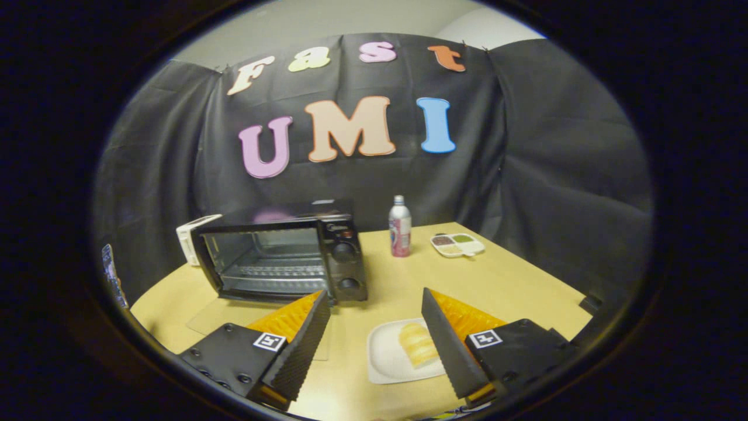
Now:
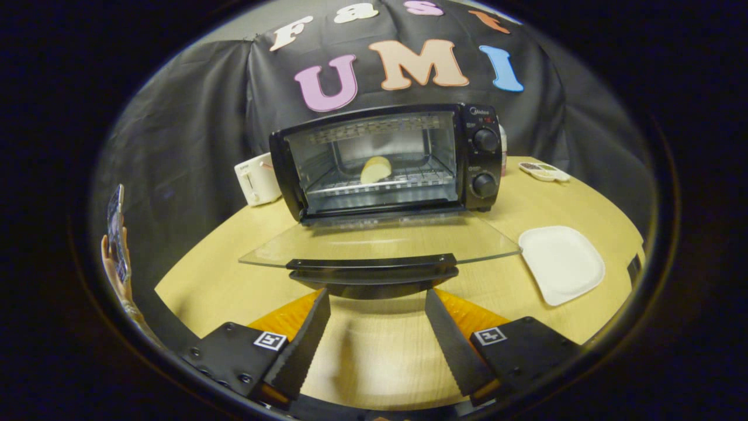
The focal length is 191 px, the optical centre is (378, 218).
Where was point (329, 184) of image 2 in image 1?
[243, 266]
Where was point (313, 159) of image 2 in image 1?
[227, 248]
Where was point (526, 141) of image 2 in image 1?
[451, 205]
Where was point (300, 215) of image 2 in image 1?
[218, 290]
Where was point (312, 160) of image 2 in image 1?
[227, 249]
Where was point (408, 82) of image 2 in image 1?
[334, 153]
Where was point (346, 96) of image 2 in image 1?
[278, 165]
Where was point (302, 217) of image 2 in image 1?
[219, 292]
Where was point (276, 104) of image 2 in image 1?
[222, 162]
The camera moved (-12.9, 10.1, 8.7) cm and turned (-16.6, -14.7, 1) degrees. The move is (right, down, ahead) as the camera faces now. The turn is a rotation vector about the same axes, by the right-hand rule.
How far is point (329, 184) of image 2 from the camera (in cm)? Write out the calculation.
Same point in image 1: (243, 266)
Lens distortion: too large to triangulate
Depth ≈ 38.5 cm
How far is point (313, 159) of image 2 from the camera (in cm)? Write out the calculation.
Same point in image 1: (227, 248)
Lens distortion: too large to triangulate
Depth ≈ 33.3 cm
